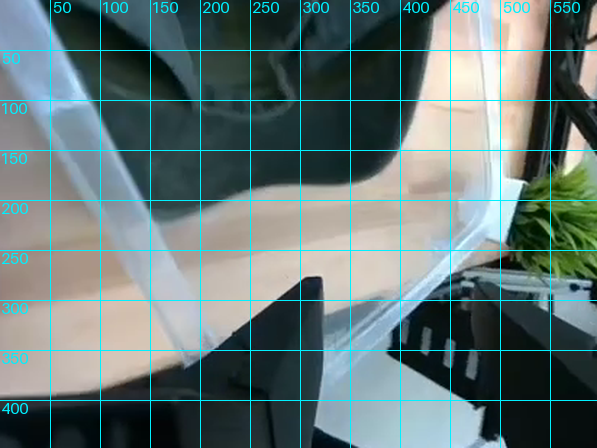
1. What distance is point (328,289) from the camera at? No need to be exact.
About 41 cm.
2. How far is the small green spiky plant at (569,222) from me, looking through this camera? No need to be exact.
I'd say 47 cm.
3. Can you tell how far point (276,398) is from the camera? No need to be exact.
About 6 cm.
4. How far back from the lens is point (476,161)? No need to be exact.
Roughly 50 cm from the viewpoint.
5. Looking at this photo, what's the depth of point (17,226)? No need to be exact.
Point (17,226) sits about 27 cm away.
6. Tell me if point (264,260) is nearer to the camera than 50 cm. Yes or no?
Yes.
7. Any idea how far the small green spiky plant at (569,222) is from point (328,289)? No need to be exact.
About 28 cm apart.
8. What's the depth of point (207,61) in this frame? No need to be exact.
27 cm.
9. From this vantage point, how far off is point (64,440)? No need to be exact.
Its depth is about 4 cm.
